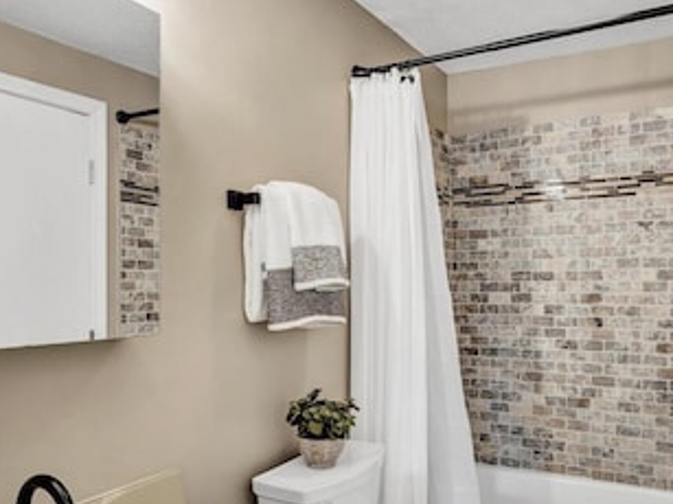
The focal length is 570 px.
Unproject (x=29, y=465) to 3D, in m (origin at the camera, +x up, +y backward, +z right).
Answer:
(-0.45, -1.29, -0.63)

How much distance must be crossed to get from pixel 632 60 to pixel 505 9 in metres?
0.72

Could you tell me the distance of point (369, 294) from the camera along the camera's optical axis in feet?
7.24

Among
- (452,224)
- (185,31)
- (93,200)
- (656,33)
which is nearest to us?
(93,200)

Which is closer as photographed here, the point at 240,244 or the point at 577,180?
the point at 240,244

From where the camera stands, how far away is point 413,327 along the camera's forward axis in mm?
2116

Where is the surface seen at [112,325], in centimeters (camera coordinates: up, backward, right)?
(-18, -143, -51)

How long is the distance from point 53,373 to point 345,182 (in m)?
1.29

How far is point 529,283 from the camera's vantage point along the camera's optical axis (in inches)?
109

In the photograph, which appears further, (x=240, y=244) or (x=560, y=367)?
(x=560, y=367)

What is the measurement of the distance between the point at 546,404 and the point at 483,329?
50 cm

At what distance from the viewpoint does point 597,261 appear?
259cm

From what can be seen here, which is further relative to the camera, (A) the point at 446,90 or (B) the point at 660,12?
(A) the point at 446,90

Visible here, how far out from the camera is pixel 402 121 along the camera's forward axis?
7.28 ft

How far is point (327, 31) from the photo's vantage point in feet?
7.37

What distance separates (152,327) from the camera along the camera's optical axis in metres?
1.53

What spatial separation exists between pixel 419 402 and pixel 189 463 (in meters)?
0.83

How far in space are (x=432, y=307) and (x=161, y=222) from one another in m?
1.11

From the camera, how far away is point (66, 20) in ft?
4.54

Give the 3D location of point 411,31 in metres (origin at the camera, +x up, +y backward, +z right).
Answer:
(0.99, -2.62, 0.36)

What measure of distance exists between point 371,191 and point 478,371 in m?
1.25

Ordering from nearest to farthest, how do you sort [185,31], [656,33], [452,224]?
[185,31]
[656,33]
[452,224]

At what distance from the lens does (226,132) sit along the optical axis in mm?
1805
